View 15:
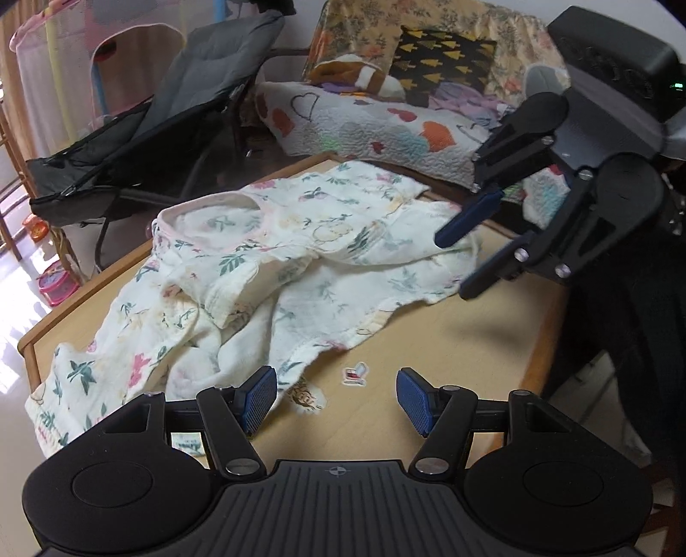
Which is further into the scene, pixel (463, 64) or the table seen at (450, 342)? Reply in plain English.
Pixel (463, 64) is deeper.
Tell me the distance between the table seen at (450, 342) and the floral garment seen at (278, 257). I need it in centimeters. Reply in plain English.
It's about 14.8 centimeters.
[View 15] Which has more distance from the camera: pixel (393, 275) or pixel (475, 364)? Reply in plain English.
Pixel (393, 275) is the farther one.
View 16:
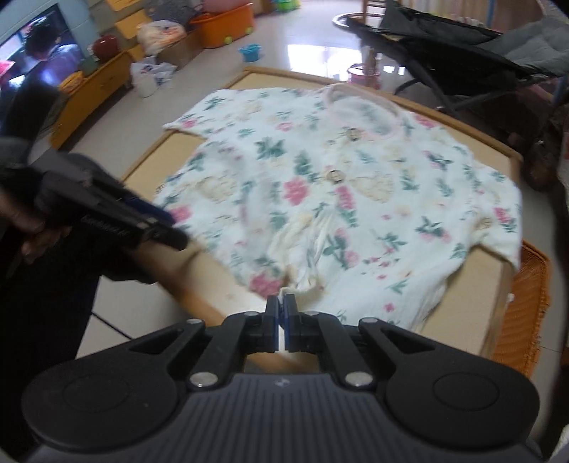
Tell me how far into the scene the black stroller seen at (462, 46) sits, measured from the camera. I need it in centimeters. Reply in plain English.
Depth: 41.1 centimeters.
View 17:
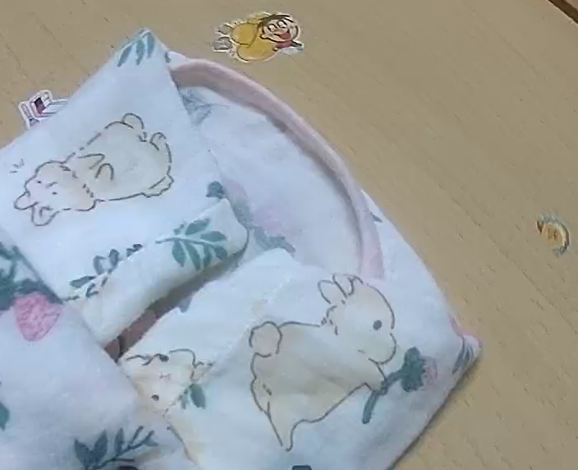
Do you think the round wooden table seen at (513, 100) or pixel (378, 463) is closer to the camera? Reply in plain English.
Looks like pixel (378, 463).
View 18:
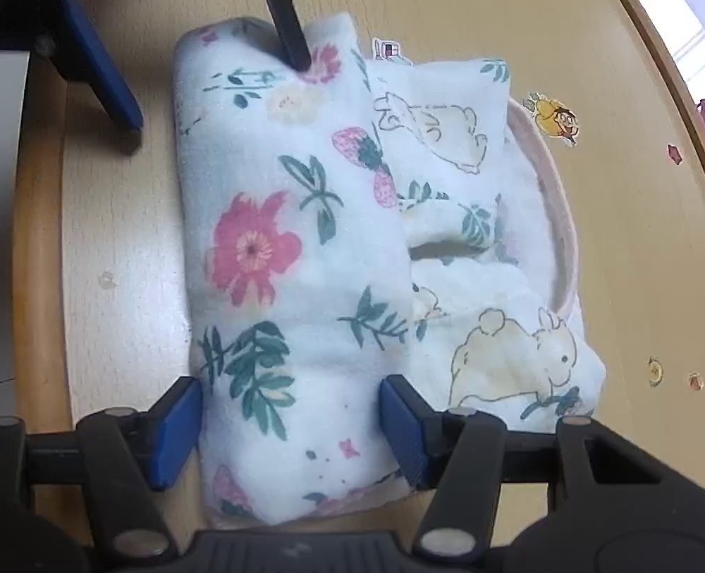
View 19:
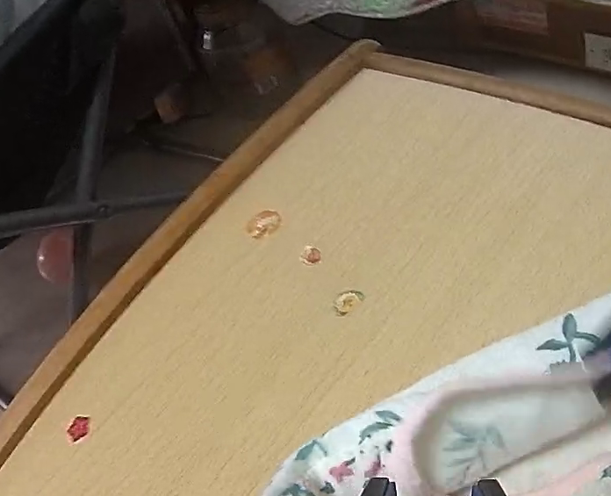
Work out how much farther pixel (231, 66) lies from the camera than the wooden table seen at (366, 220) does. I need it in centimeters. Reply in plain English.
Estimated 89.4 centimeters.
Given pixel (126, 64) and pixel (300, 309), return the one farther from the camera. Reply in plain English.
Pixel (126, 64) is more distant.
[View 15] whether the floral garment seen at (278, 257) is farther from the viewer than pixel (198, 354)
Yep
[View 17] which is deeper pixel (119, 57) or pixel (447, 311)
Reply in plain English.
Pixel (119, 57) is more distant.
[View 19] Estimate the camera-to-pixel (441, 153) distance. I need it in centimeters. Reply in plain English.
About 33.9 centimeters from the camera.
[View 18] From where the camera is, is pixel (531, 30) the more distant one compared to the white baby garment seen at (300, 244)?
Yep
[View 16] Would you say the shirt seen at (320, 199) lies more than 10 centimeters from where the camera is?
Yep
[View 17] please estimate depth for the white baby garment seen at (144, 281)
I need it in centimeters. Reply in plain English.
I'd estimate 17.1 centimeters.
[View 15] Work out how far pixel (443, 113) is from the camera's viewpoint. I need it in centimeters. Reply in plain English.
Approximately 90.8 centimeters.
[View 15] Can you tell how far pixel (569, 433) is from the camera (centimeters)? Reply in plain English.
Approximately 6.2 centimeters.
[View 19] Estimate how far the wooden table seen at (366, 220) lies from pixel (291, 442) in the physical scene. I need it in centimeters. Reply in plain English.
My estimate is 11.8 centimeters.
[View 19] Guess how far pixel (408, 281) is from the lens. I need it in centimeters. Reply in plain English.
Somewhere near 29.0 centimeters.
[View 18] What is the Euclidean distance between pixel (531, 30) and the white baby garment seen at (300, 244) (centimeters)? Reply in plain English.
Close to 23.1 centimeters.
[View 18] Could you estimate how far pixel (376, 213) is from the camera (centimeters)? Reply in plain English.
I'd say 16.3 centimeters.
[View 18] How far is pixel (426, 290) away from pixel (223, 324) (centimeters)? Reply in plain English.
It comes to 6.7 centimeters.
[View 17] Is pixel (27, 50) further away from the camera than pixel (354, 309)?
Yep
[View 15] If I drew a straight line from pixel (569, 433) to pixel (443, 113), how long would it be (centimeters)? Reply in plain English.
Estimated: 110.3 centimeters.
